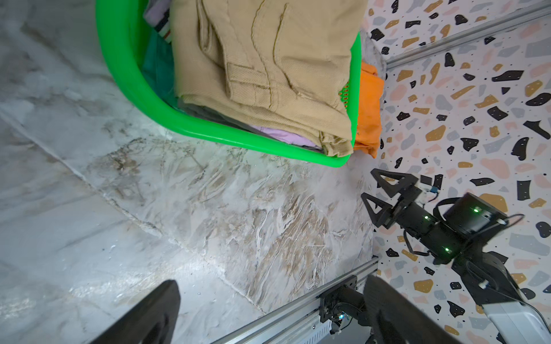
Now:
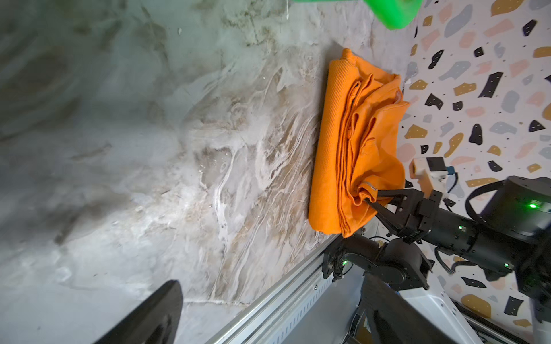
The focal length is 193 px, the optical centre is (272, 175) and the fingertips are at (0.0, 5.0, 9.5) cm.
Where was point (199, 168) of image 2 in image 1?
[253, 217]
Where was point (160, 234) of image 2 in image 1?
[234, 245]
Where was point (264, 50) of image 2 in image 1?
[284, 167]
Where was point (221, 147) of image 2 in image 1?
[263, 209]
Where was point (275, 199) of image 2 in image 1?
[285, 241]
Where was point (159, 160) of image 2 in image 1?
[240, 211]
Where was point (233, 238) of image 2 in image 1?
[262, 259]
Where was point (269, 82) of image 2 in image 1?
[285, 180]
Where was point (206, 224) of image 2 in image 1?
[251, 246]
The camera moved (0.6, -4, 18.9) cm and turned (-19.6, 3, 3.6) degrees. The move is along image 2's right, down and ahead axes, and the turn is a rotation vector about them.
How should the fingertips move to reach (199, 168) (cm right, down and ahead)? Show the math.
In image 1: (253, 217)
Lens distortion: small
With the camera's turn undone = (253, 217) rotated by (19.6, -3, -3.6) degrees = (244, 152)
Parallax in x = 244 − 199 = 45 px
Pixels from centre = 244 − 272 = -28 px
Depth = (focal length × move right − pixels from centre × move ahead) ÷ parallax = (193 × 0.6 − (-28) × 18.9) ÷ 45 = (115.8 − (-529.2)) ÷ 45 = 645 ÷ 45 = 14.3 cm
Right of the camera = (x − centre x) × depth ÷ focal length = (199 − 272) × 14.3 ÷ 193 = -5.4 cm
Down from the camera = (y − centre y) × depth ÷ focal length = (168 − 175) × 14.3 ÷ 193 = -0.5 cm
Offset = (right, down, depth) − fingertips = (-5.4, -0.5, 14.3) − (0.0, 5.0, 9.5) = (-5.4, -5.5, 4.8) cm
Would closing now pinch that exact spot? no
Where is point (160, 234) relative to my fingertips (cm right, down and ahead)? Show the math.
In image 1: (234, 245)
Lens distortion: small
With the camera's turn undone = (234, 245) rotated by (19.6, -3, -3.6) degrees = (228, 179)
Parallax in x = 228 − 160 = 68 px
Pixels from centre = 228 − 272 = -44 px
Depth = (focal length × move right − pixels from centre × move ahead) ÷ parallax = (193 × 0.6 − (-44) × 18.9) ÷ 68 = (115.8 − (-831.6)) ÷ 68 = 947.4 ÷ 68 = 13.9 cm
Right of the camera ≈ -8.1 cm
Down from the camera ≈ 4.0 cm
Offset = (right, down, depth) − fingertips = (-8.1, 4.0, 13.9) − (0.0, 5.0, 9.5) = (-8.1, -1.0, 4.4) cm
Would closing now pinch that exact spot? no
